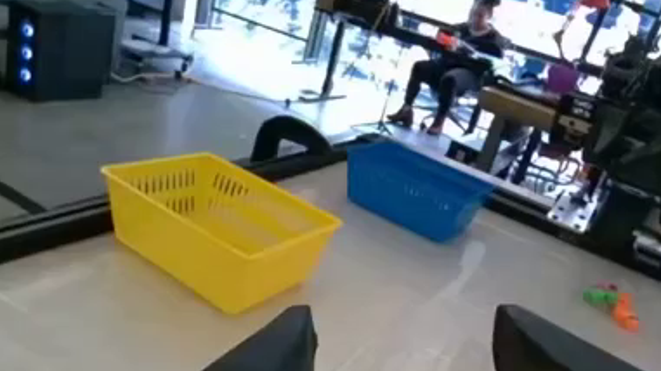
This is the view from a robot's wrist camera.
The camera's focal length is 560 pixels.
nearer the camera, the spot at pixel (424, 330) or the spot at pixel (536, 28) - the spot at pixel (424, 330)
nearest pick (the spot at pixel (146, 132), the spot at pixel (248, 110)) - the spot at pixel (146, 132)
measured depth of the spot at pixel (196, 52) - 4.1 meters
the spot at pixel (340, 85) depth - 3.7 meters
